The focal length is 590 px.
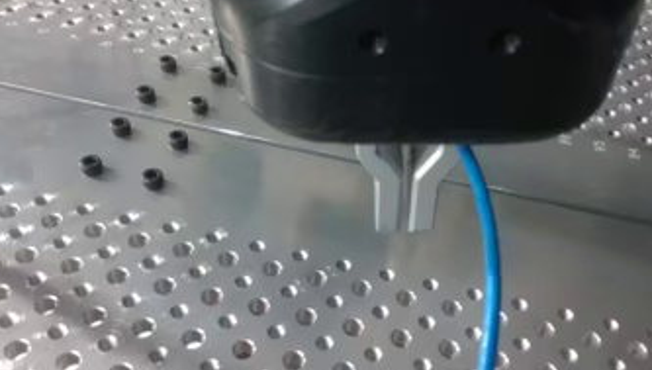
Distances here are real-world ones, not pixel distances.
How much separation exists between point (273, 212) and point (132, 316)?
78 mm

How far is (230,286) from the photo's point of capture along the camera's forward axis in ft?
0.835

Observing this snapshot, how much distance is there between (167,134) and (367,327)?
0.151 m

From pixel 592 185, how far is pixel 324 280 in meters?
0.162

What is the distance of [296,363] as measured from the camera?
0.770 ft

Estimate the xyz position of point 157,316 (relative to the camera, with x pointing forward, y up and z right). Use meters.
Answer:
(0.242, -0.052, -0.067)

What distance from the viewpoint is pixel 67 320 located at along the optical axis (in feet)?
0.782

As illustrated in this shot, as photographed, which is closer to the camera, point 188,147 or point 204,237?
point 204,237

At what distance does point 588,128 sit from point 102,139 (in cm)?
27.5

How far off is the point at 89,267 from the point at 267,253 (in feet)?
0.242

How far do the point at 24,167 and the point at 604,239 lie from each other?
284 millimetres

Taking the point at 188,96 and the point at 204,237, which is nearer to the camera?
the point at 204,237

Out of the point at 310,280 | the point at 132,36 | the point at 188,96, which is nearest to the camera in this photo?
the point at 310,280

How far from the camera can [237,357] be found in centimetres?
23.6

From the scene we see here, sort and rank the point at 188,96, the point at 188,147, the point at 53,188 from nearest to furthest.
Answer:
the point at 53,188 < the point at 188,147 < the point at 188,96

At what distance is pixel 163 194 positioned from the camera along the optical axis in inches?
11.33

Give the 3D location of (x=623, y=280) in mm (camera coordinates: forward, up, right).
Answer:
(274, -45, 139)

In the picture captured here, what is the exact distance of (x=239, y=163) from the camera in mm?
307

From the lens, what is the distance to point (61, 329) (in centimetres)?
23.6

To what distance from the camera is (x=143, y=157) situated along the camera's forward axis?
0.304 m

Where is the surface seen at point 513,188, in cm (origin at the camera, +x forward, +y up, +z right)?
(31.1, -0.2, 9.9)

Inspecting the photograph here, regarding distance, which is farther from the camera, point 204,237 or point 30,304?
point 204,237

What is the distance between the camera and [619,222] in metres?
0.300
